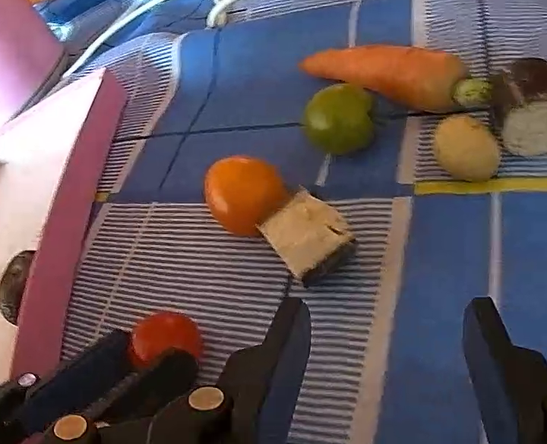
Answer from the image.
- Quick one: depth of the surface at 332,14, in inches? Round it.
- 11in
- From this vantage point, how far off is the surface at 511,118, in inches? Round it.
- 6in
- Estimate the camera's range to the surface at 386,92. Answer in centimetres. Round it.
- 22cm
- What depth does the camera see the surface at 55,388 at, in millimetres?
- 146mm
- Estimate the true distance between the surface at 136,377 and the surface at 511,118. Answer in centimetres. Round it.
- 16cm
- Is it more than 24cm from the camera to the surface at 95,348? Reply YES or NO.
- NO
